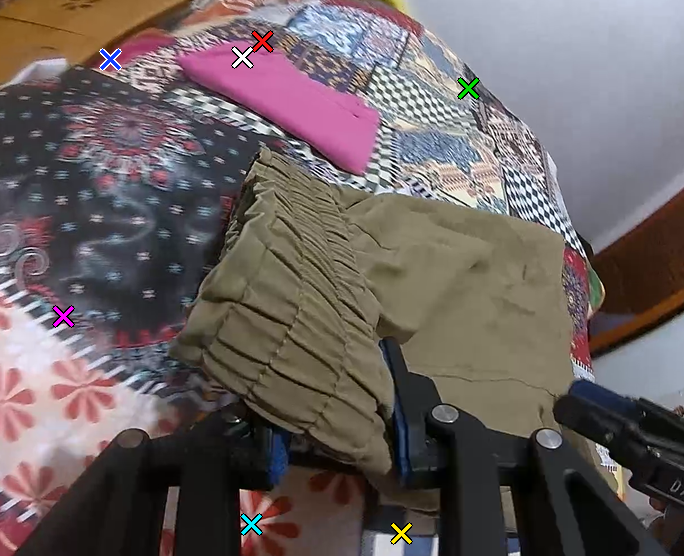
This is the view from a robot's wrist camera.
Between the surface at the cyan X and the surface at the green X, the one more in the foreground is the surface at the cyan X.
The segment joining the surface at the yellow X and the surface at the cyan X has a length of 6.7 centimetres.
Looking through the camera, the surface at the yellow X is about 12.4 centimetres away.
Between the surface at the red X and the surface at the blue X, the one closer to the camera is the surface at the blue X.
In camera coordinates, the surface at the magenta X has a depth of 14.0 centimetres.
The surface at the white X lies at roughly 33.9 centimetres from the camera.
